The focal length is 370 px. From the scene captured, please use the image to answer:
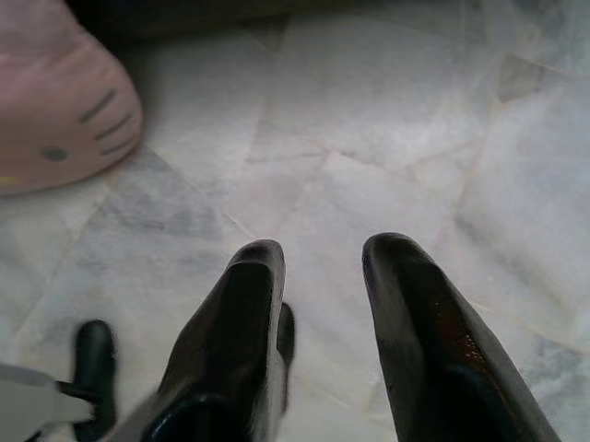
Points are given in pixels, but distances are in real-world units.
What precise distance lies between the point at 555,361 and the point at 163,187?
738mm

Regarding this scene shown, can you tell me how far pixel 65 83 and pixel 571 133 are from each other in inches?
32.28

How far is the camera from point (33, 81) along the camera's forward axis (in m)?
0.48

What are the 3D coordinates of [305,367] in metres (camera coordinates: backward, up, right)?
(-0.631, -0.259, 0.020)

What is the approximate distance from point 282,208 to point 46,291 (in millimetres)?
456

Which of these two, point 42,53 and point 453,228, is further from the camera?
point 453,228

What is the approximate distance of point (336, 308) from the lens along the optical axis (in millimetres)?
642

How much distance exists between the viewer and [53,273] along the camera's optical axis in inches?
26.89

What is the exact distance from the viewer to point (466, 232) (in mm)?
650

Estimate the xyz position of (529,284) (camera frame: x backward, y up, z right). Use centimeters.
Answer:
(-63.6, -12.1, 40.3)

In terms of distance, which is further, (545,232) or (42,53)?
(545,232)

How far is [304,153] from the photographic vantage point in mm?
680

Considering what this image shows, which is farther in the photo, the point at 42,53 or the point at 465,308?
the point at 42,53

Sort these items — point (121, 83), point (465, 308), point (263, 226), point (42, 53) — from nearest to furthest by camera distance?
1. point (465, 308)
2. point (42, 53)
3. point (121, 83)
4. point (263, 226)

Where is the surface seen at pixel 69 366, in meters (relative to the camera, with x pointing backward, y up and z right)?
(-0.665, -0.271, -0.400)

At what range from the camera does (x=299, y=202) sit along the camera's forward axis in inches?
26.38

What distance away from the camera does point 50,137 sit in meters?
0.55

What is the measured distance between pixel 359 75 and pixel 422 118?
0.14 meters

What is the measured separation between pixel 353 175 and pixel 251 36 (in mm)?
359

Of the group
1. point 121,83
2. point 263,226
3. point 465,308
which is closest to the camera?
point 465,308

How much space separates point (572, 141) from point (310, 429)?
2.226 ft

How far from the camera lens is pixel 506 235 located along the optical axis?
648 millimetres

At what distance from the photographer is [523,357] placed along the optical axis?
0.62m
